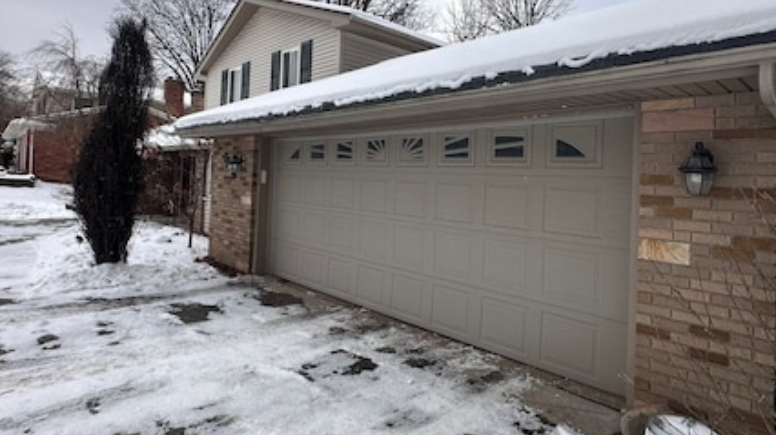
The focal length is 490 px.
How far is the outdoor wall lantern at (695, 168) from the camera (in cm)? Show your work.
Opposite edges: (698, 140), (698, 196)
Actual size ≈ 37.4 cm
Size in pixels = 196 - 140 = 56 px
Distance = focal length × actual size / size in pixels = 490 × 37.4 / 56 = 327.2 cm
